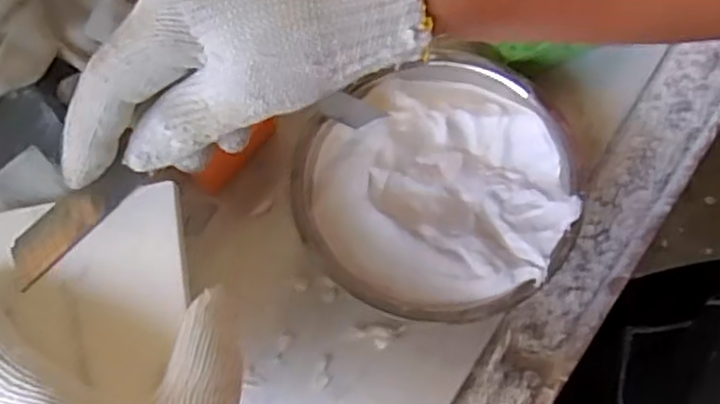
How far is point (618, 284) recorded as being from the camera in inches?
16.60

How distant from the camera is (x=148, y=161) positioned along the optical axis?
307mm

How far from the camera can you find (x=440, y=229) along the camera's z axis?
0.381m

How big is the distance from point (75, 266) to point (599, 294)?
0.911 ft

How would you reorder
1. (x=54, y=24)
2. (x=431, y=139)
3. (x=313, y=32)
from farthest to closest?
(x=54, y=24), (x=431, y=139), (x=313, y=32)

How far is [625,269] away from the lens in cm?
42.5

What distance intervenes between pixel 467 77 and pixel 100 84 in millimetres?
215

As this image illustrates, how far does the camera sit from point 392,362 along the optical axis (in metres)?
0.392

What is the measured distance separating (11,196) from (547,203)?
0.847 ft

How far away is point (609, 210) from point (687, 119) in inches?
3.22

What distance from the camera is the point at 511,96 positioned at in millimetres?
411

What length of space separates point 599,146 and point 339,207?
167mm

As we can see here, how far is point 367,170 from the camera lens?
385 millimetres

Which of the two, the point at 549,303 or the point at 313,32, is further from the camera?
the point at 549,303

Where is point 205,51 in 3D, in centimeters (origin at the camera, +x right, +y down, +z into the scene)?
(-5.8, -5.7, 27.8)

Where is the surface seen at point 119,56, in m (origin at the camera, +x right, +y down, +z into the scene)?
(-0.089, -0.054, 0.274)

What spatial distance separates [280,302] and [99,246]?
12.9 centimetres

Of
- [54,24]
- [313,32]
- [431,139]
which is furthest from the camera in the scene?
[54,24]

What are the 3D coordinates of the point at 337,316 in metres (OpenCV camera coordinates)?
(-0.012, 0.063, 0.404)

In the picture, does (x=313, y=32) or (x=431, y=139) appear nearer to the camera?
(x=313, y=32)

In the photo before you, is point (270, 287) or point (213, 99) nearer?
point (213, 99)

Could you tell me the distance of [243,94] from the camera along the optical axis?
0.908ft

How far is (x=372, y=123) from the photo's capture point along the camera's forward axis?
0.409m
